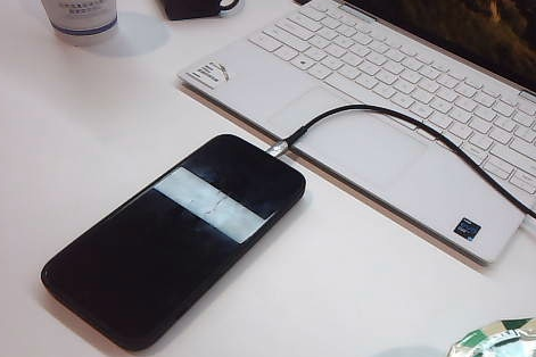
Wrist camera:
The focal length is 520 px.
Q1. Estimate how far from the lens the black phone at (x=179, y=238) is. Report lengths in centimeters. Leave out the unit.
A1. 32.1

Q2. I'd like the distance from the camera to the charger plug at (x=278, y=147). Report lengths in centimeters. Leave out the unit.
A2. 38.4

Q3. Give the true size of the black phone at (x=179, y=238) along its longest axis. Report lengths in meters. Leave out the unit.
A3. 0.164

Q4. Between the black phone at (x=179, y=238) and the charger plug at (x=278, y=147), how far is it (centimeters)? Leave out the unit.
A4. 10.6

